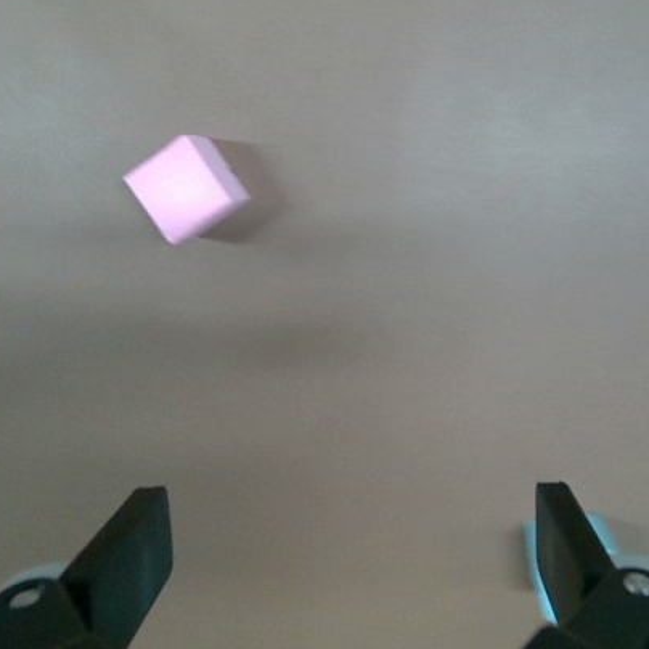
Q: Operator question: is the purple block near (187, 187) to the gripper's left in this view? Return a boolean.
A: True
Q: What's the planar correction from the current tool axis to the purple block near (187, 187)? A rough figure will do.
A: Move 0.15 m to the left and 0.08 m up.
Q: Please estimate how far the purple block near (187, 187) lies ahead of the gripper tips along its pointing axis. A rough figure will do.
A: Looks like 0.32 m.
